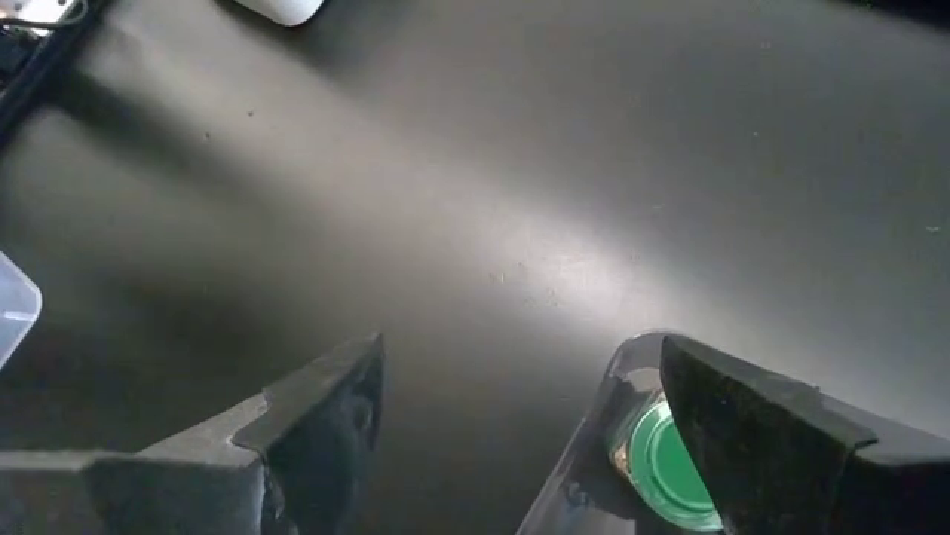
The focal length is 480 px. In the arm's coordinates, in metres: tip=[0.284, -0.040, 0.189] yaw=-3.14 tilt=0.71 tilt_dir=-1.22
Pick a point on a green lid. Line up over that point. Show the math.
Green lid: pixel (664, 476)
Spot straight below the gripper: (591, 394)
Gap right in the image ≈ 0.031 m
Gap up in the image ≈ -0.033 m
Image right, in the arm's axes = (cos(yaw), sin(yaw)) = (cos(-3.14), sin(-3.14)) = (-1.000, -0.002)
Image up, in the arm's axes = (-sin(yaw), cos(yaw)) = (0.002, -1.000)
Move = gap right × image right + gap up × image up = 0.031 × (-1.000, -0.002) + (-0.033) × (0.002, -1.000) = (-0.031, 0.033) m
New position = tip + move = (0.284, -0.040) + (-0.031, 0.033) = (0.253, -0.007) m
Length of the move = √((-0.031)² + 0.033²) = 0.045 m
Already lined up (within 0.02 m)? 0.045 ≥ 0.02, so no
